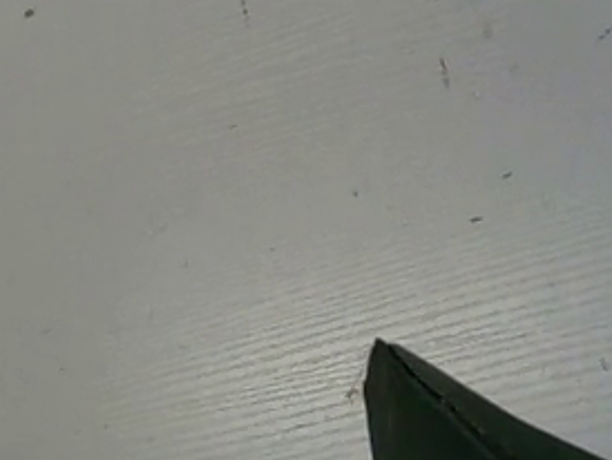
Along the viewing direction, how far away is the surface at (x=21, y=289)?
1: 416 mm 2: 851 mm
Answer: 1
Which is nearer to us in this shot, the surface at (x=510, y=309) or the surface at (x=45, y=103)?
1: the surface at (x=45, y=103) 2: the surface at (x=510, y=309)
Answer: 2
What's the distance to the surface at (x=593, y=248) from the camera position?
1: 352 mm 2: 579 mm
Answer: 1
